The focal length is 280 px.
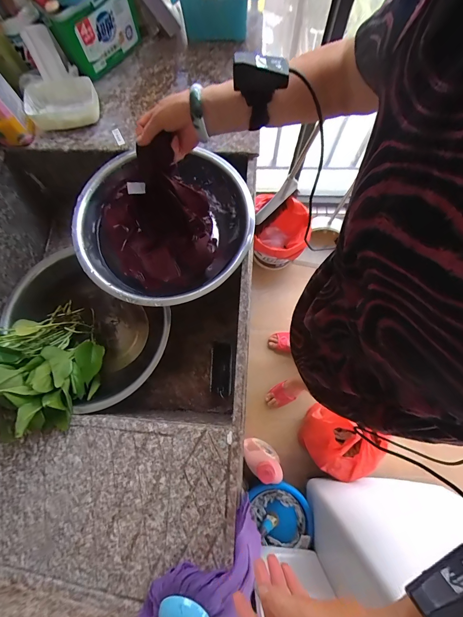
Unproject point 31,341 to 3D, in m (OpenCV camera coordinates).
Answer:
(-0.425, 0.070, 0.593)

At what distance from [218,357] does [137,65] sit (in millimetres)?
752

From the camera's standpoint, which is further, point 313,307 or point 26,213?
point 26,213

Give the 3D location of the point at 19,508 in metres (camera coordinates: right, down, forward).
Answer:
(-0.419, 0.395, 0.550)

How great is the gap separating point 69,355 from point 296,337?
0.545 meters

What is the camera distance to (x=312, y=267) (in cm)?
138.2

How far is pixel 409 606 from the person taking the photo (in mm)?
264

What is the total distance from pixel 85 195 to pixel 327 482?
122.0 centimetres

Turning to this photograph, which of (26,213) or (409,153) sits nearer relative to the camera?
(409,153)

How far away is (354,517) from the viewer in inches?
38.17

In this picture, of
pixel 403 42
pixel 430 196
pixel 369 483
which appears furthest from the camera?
pixel 369 483

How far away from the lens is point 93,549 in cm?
49.7

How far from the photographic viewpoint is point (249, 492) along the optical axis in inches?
38.59

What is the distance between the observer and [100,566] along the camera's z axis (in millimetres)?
488

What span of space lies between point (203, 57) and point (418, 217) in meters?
0.729

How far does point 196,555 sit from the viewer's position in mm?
456

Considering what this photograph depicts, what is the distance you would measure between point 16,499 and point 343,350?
0.704m

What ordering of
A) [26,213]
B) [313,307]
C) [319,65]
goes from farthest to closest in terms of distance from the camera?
[26,213], [313,307], [319,65]

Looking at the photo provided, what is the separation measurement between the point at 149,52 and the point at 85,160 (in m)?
0.312

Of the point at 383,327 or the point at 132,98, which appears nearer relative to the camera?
the point at 383,327

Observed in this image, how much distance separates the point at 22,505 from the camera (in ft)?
1.805

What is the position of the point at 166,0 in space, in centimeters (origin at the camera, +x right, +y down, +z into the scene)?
(-16.4, -78.4, 70.8)

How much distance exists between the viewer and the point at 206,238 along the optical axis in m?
0.597
